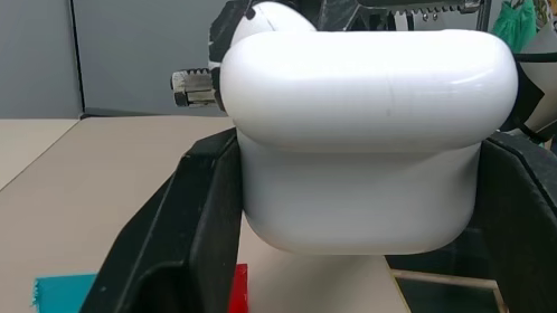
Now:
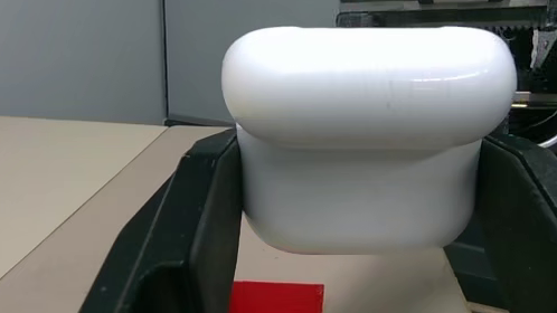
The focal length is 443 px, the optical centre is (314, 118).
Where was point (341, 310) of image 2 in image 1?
[268, 290]
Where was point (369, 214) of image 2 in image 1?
moved
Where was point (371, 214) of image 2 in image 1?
moved
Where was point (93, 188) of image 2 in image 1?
out of view
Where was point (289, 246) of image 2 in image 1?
on the gripper
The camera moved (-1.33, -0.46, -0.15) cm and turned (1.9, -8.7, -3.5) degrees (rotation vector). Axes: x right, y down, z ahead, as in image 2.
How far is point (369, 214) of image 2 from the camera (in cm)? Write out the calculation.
In image 1: it moved, so can't triangulate
Depth by eye ≈ 8.9 cm
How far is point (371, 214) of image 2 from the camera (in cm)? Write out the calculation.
In image 1: it moved, so can't triangulate
Depth by eye ≈ 8.9 cm
